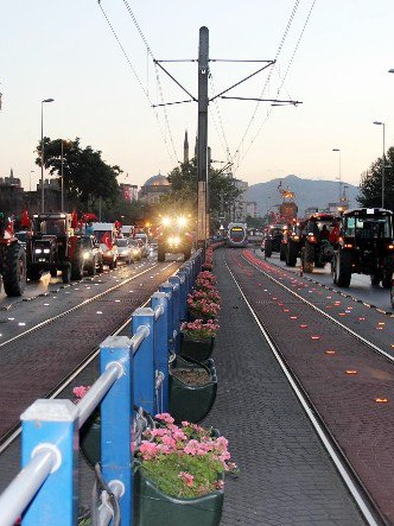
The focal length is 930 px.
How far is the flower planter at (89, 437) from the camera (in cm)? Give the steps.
Opposite edges: (91, 413), (92, 467)
Real span: about 30.4 cm
Apparent span = sqrt((92 - 91)^2 + (467 - 413)^2) = 54 px
Distance from the camera = focal length * real span / apparent span = 930 * 30.4 / 54 = 523.6 cm
